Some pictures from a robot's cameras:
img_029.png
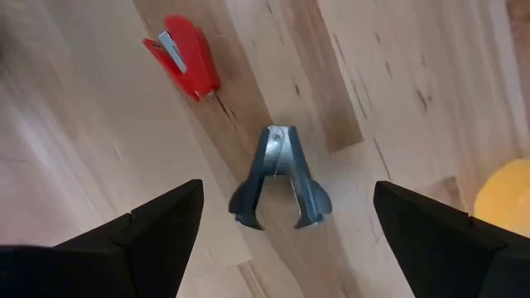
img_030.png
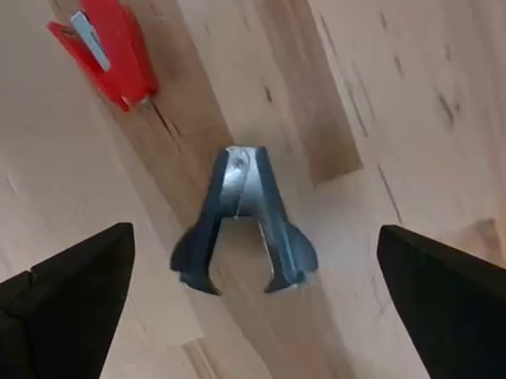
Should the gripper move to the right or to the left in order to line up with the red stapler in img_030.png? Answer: left
